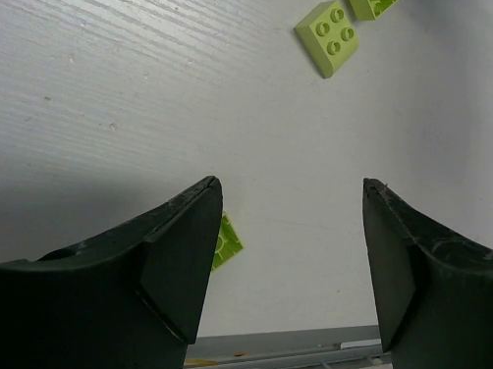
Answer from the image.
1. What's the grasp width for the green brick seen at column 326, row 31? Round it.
Best guess: 4 cm.
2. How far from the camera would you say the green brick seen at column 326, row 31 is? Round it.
Roughly 27 cm from the viewpoint.
